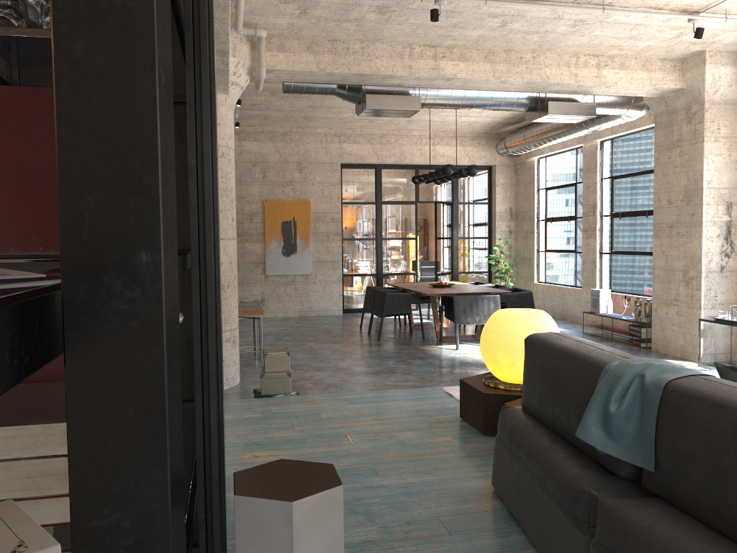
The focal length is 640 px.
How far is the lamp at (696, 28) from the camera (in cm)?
612.5
